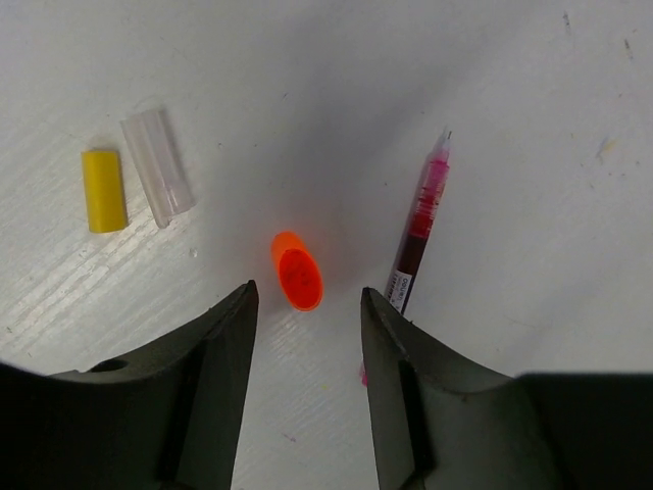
Input: The orange cap at pixel (297, 271) further away than the point at (347, 238)? Write 1 for yes and 0 for no.
Output: 0
Input: What's the depth of the point at (247, 428) in this frame?
Output: Around 19.2cm
Input: Range to the point at (409, 62)?
Output: Around 16.9cm
Input: distance from camera to the point at (346, 394)?
Output: Around 19.8cm
Input: Say how far the orange cap at pixel (297, 271) is from the point at (466, 214).
Output: Around 9.0cm
